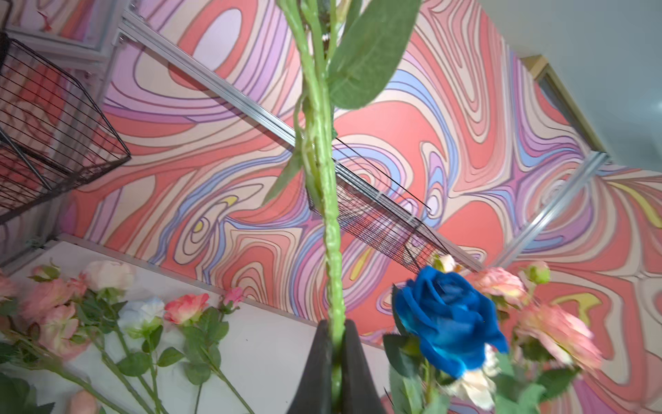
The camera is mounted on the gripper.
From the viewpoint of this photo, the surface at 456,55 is 23.5in away.
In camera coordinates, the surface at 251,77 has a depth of 20.2in.
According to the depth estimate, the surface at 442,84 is 24.2in from the camera.
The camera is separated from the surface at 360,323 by 33.6in.
